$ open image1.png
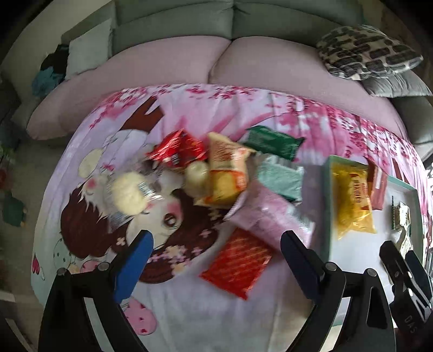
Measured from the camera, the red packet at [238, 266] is 169 millimeters away.
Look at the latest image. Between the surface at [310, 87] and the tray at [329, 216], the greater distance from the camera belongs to the surface at [310, 87].
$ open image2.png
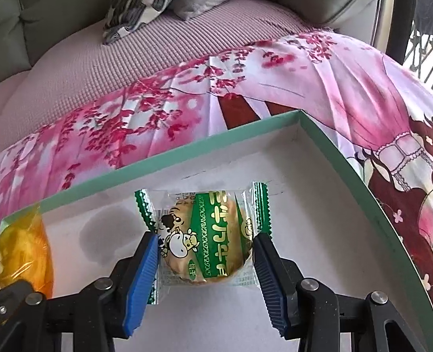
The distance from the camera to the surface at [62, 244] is 171 millimeters.
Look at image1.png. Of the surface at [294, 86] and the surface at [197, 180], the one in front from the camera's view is the surface at [197, 180].
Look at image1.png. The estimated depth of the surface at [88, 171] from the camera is 237 millimeters.
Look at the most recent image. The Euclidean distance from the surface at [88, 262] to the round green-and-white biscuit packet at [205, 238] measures 107 millimeters.
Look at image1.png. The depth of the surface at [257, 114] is 273 millimeters.
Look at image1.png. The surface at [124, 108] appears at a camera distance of 306 millimeters.
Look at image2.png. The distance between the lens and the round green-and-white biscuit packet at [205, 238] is 118 millimeters.
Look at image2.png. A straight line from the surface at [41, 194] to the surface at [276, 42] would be 362 millimeters long.
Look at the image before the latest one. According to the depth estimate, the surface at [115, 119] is 292 millimeters from the camera.
